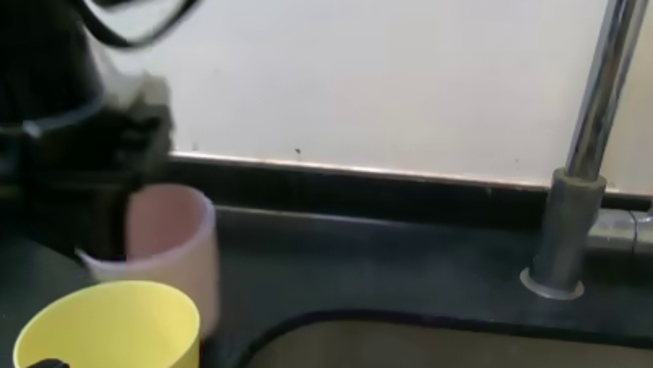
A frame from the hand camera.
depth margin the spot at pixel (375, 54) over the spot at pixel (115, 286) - 21.5 centimetres
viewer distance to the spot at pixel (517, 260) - 42.9 centimetres
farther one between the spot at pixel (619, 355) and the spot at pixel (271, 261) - the spot at pixel (271, 261)
